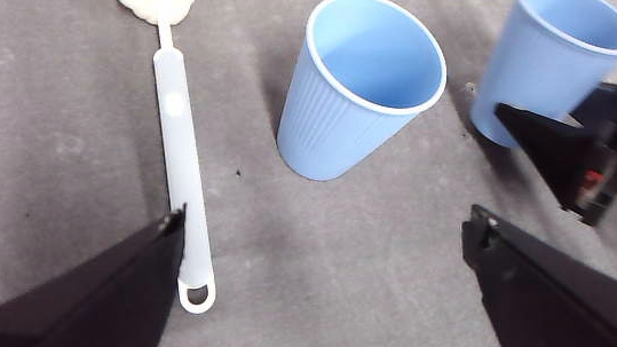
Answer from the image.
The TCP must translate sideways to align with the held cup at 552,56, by 14 centimetres to the right.
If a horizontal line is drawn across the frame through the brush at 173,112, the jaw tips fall below it.
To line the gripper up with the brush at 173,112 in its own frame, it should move 9 centimetres to the left and 4 centimetres down.
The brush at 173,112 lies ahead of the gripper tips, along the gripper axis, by 18 centimetres.
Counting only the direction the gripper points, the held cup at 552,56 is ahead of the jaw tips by 20 centimetres.
